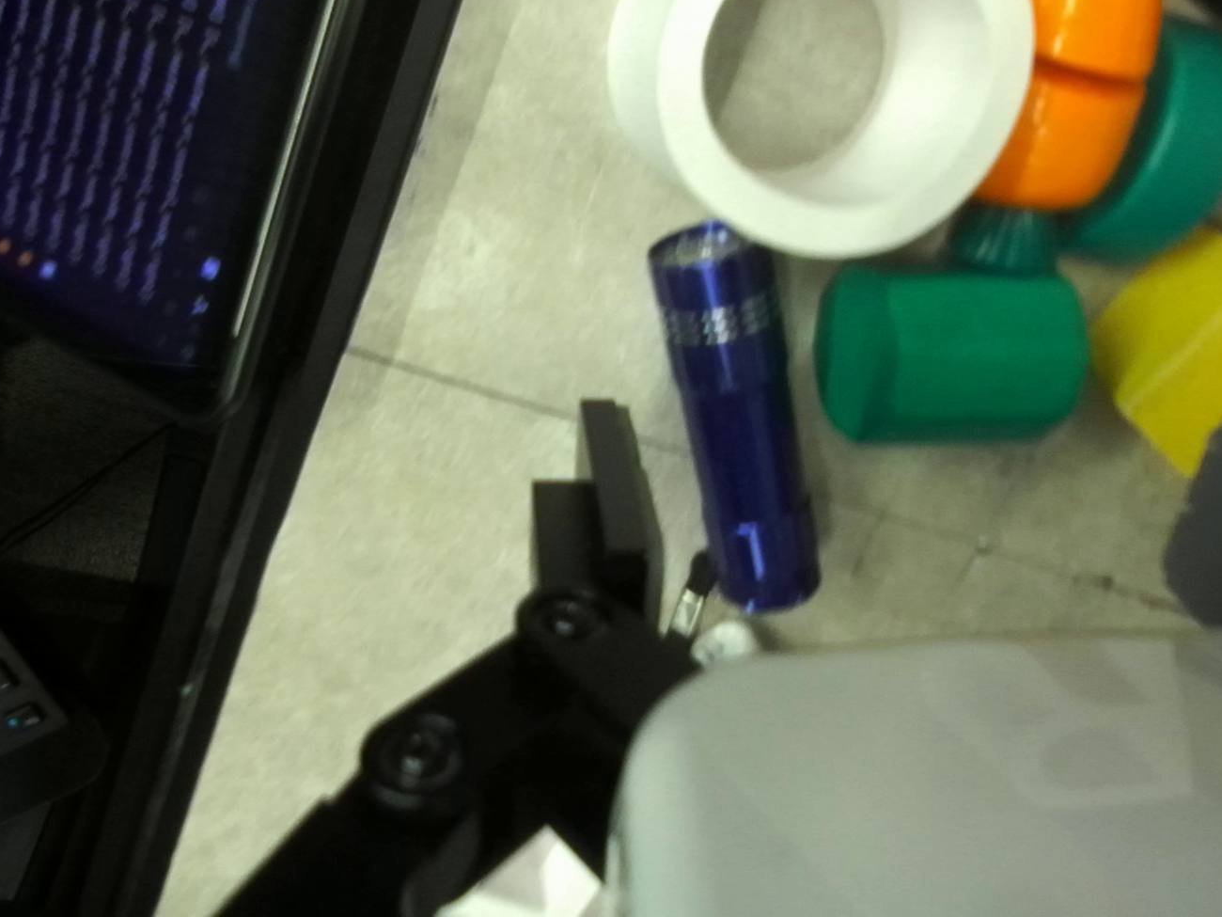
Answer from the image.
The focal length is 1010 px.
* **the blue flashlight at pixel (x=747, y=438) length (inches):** 3.6
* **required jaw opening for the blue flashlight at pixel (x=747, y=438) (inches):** 0.9
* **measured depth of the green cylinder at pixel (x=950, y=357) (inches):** 7.7
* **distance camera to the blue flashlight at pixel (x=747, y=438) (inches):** 8.5
